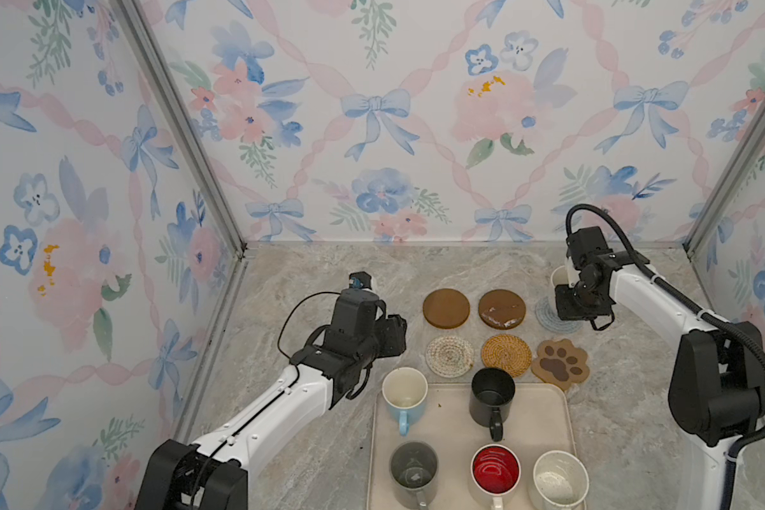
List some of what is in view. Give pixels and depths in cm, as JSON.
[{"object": "matte brown wooden coaster", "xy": [445, 307], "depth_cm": 110.3}, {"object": "clear patterned glass coaster", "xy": [450, 356], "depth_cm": 101.4}, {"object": "woven rattan round coaster", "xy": [510, 353], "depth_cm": 102.7}, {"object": "glossy brown wooden coaster", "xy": [500, 309], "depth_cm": 109.6}, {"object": "white and blue mug", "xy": [405, 389], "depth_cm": 87.9}, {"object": "grey mug", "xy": [413, 468], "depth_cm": 85.3}]
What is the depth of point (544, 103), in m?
0.98
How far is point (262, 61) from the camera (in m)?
0.91
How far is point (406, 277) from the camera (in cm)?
116.6
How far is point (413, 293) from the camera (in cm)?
113.1
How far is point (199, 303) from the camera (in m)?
1.09
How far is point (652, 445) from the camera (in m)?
0.90
